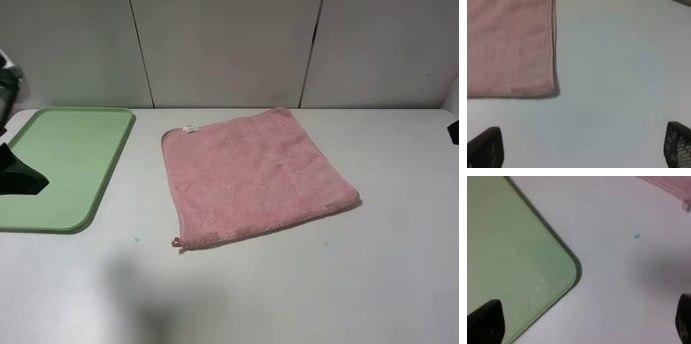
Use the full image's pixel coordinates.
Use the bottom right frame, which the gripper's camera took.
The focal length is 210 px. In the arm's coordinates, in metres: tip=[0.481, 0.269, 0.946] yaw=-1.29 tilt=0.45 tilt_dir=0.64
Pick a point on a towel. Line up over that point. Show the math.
Towel: at (671, 186)
Where the gripper would land: (605, 282)
Offset right in the image ~ 0.097 m
Offset up in the image ~ 0.139 m
Image right, in the arm's axes = (cos(yaw), sin(yaw)) = (cos(-1.29), sin(-1.29)) = (0.277, -0.961)
Image up, in the arm's axes = (-sin(yaw), cos(yaw)) = (0.961, 0.277)
Move = offset right * image right + offset up * image up = 0.097 * (0.277, -0.961) + 0.139 * (0.961, 0.277) = (0.160, -0.055) m
New position = tip + move = (0.481, 0.269) + (0.160, -0.055) = (0.641, 0.214) m
Distance to move = sqrt(0.160**2 + (-0.055)**2) = 0.169 m
Lined up already (within 0.02 m)? 0.169 >= 0.02, so no
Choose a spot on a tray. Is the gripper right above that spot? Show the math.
Tray: at (509, 246)
Where the gripper would land: (605, 282)
Offset right in the image ~ -0.164 m
Offset up in the image ~ 0.061 m
Image right, in the arm's axes = (cos(yaw), sin(yaw)) = (cos(-1.29), sin(-1.29)) = (0.277, -0.961)
Image up, in the arm's axes = (-sin(yaw), cos(yaw)) = (0.961, 0.277)
Move = offset right * image right + offset up * image up = -0.164 * (0.277, -0.961) + 0.061 * (0.961, 0.277) = (0.013, 0.175) m
New position = tip + move = (0.481, 0.269) + (0.013, 0.175) = (0.494, 0.444) m
Distance to move = sqrt(0.013**2 + 0.175**2) = 0.175 m
Lined up (within 0.02 m)? 0.175 >= 0.02, so no
